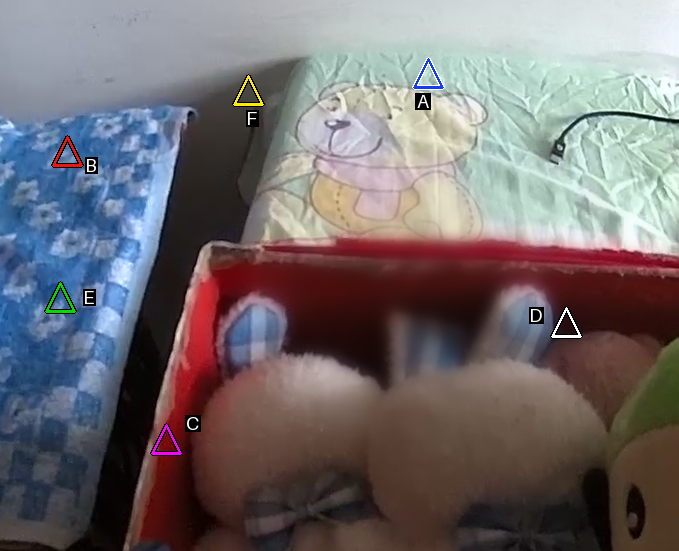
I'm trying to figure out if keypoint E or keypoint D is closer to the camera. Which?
keypoint D
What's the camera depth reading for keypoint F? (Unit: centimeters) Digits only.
67.2
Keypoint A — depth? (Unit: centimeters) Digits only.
58.5
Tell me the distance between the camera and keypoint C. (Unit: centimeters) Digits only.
19.8
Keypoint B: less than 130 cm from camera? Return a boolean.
True
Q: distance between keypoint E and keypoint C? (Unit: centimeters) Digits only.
27.3
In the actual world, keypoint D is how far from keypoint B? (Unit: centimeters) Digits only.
47.1
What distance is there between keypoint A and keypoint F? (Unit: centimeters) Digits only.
19.4
